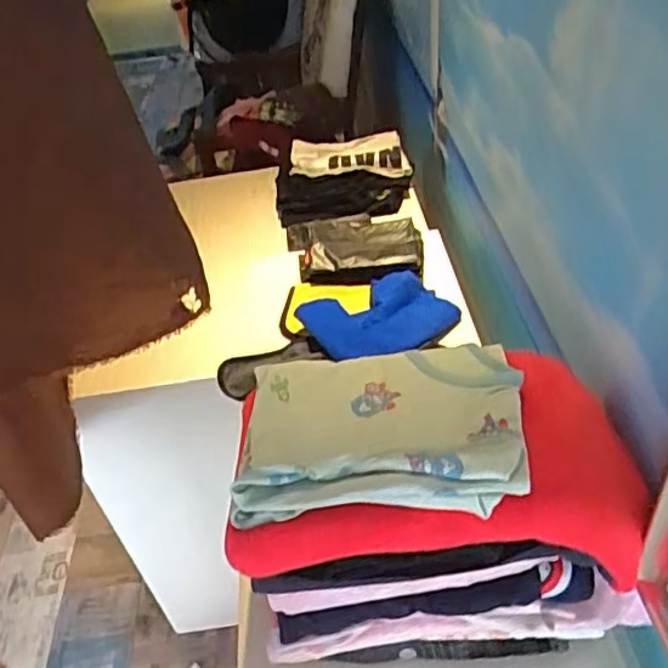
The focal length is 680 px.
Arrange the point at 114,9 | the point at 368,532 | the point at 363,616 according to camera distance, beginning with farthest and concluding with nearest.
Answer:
the point at 114,9, the point at 363,616, the point at 368,532

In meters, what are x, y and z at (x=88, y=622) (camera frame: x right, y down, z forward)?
(-0.477, 0.560, 1.311)

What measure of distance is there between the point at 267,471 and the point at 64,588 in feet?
3.719

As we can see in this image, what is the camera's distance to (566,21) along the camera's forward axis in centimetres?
54.1

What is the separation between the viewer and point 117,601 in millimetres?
1351

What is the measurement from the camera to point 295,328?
0.830 meters

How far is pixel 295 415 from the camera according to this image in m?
0.530

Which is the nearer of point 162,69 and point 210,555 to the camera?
point 210,555

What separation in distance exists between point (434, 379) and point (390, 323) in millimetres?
278

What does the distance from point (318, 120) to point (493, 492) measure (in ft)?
3.045

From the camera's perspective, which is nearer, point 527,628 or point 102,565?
point 527,628

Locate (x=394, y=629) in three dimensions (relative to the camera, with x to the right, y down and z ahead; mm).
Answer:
(45, 221, 504)

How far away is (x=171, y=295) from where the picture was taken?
0.502 metres

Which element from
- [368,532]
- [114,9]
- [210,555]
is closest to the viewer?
[368,532]

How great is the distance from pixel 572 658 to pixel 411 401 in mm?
236

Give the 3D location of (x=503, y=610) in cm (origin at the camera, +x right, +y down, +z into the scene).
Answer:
(12.5, 20.4, 49.8)

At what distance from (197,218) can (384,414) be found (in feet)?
2.223

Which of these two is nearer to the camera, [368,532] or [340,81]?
[368,532]

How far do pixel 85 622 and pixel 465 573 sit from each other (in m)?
1.090

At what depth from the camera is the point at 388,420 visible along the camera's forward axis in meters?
0.501

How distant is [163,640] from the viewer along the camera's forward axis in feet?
4.248

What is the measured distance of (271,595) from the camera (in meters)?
0.496

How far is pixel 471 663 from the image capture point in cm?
53.5
